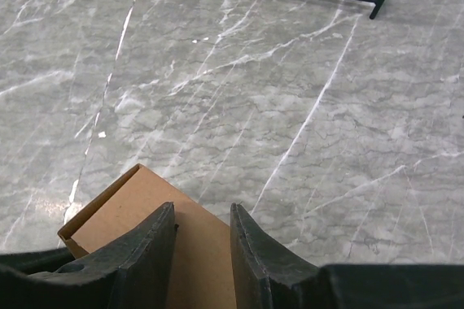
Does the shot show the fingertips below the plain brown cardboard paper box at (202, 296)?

No.

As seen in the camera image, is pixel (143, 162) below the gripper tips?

No.

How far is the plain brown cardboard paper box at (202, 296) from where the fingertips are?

37 mm.

